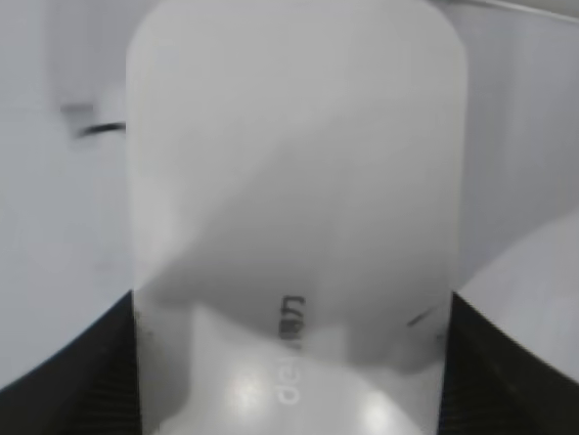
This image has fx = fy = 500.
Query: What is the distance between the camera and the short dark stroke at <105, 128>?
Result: The camera is 117 mm from the short dark stroke at <105, 128>.
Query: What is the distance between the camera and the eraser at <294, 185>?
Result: The camera is 93 mm from the eraser at <294, 185>.
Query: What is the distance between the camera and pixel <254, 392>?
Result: The camera is 101 mm from pixel <254, 392>.
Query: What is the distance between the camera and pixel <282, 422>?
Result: The camera is 102 mm from pixel <282, 422>.
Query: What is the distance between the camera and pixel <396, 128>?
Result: The camera is 91 mm from pixel <396, 128>.
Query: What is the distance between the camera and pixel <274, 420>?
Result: The camera is 102 mm from pixel <274, 420>.
